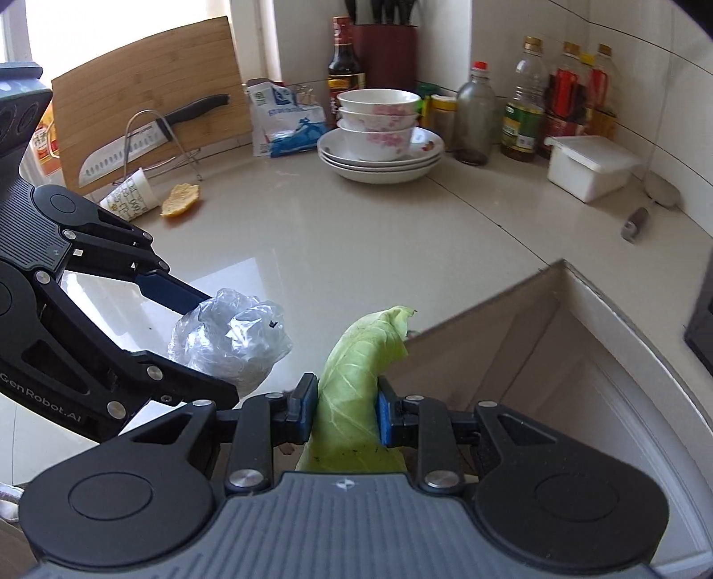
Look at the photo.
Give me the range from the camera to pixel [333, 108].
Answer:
53.8 centimetres
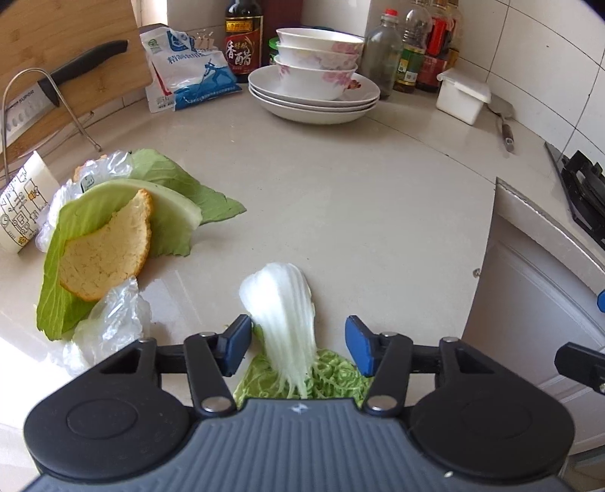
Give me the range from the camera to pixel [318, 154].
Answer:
29.2 centimetres
